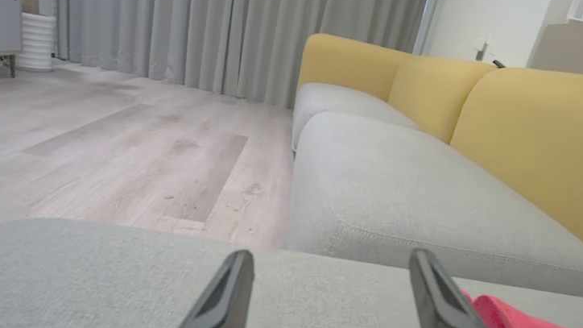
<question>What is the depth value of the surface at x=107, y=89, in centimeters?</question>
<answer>283.9 cm.</answer>
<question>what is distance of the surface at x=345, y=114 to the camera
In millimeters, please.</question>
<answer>1498 mm.</answer>
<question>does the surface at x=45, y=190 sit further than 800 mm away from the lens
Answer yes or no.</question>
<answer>Yes.</answer>
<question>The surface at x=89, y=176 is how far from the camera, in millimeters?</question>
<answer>1405 mm.</answer>
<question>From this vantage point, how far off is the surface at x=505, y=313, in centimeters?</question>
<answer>21.9 cm.</answer>
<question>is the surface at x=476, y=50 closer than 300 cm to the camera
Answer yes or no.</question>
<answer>Yes.</answer>
